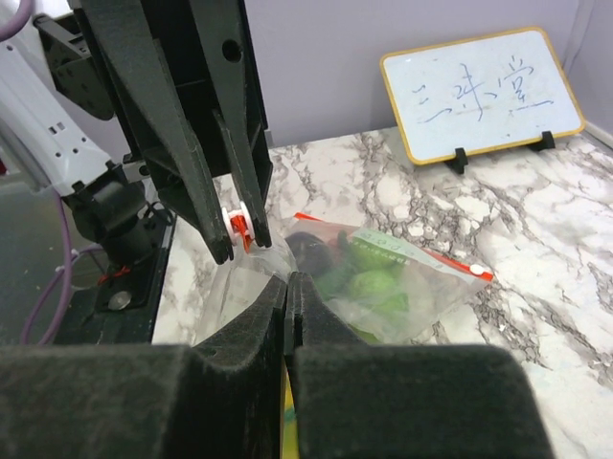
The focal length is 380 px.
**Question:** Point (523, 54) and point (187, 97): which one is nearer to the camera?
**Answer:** Point (187, 97)

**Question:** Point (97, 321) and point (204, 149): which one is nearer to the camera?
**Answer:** Point (204, 149)

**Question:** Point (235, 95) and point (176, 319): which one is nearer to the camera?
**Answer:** Point (235, 95)

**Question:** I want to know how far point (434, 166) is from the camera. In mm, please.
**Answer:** 630 millimeters

